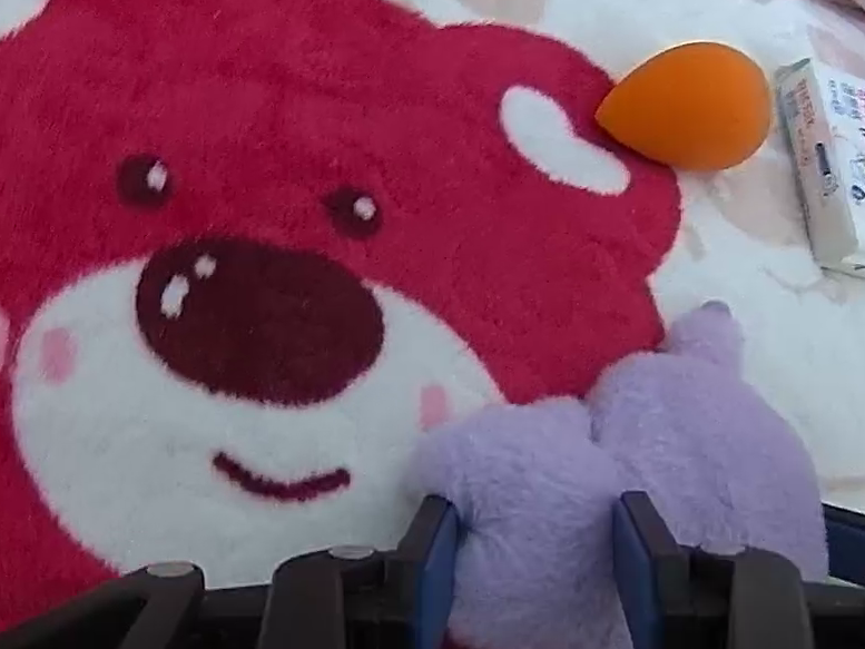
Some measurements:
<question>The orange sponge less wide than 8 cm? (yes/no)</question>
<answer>Yes</answer>
